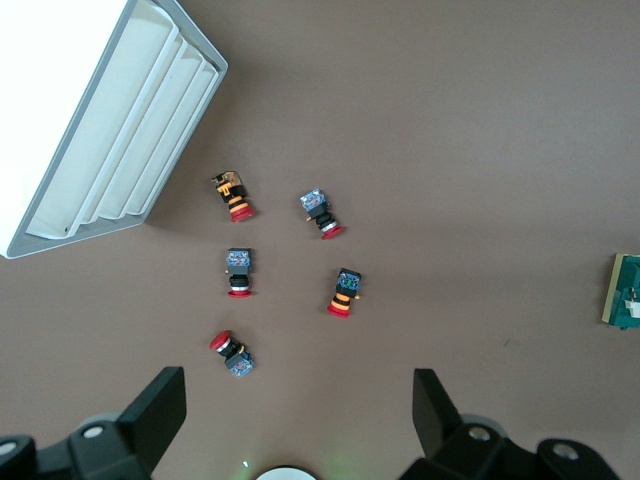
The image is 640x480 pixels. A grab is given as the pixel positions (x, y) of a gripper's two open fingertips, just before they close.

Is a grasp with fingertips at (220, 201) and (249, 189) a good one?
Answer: Yes

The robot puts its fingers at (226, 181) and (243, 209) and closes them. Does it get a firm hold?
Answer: No

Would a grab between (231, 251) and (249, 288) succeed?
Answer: No

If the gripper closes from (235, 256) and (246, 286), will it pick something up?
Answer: No

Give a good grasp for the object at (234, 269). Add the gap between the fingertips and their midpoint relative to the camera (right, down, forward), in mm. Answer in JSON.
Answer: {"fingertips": [[224, 271], [256, 272]], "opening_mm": 53, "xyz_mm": [-135, 45, 638]}

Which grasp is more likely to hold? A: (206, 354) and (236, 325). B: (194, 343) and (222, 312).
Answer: A

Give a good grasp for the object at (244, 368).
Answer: [[222, 361], [246, 342]]

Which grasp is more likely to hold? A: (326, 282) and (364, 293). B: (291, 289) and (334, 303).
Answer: A

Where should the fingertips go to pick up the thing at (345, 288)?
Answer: [[328, 286], [360, 296]]

